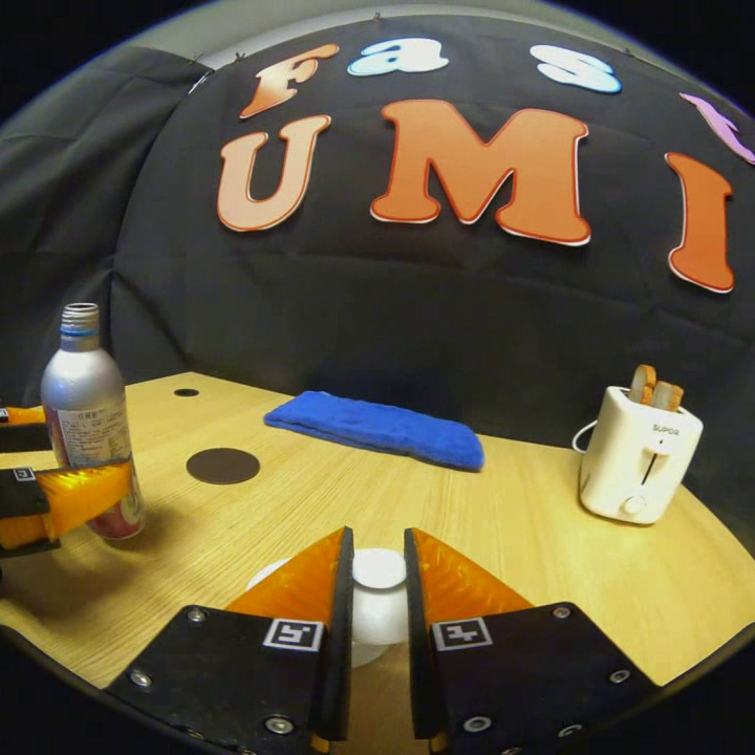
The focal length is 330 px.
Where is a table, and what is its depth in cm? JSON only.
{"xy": [539, 556], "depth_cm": 27.6}
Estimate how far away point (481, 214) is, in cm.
45.6
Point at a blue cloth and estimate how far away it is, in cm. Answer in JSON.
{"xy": [376, 428], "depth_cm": 53.8}
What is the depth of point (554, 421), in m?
0.541
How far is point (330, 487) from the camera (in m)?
0.393
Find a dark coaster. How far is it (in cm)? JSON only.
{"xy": [222, 466], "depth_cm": 39.0}
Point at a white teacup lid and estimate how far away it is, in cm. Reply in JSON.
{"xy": [378, 575], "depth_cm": 11.1}
